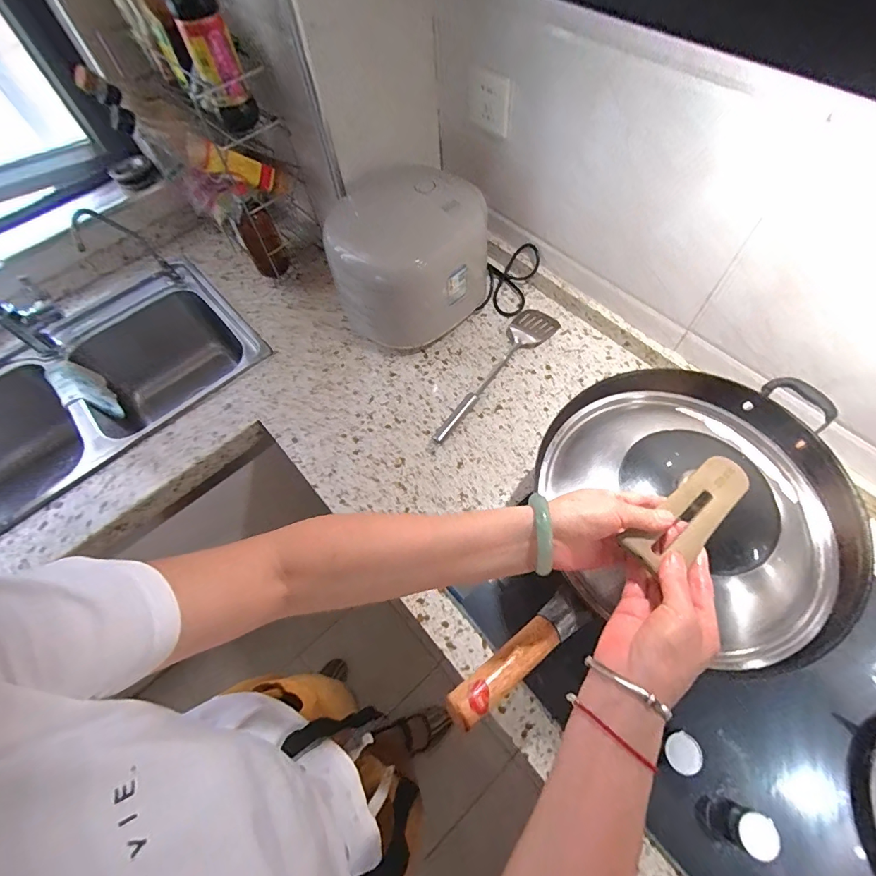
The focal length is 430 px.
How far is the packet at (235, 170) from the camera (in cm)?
72.5
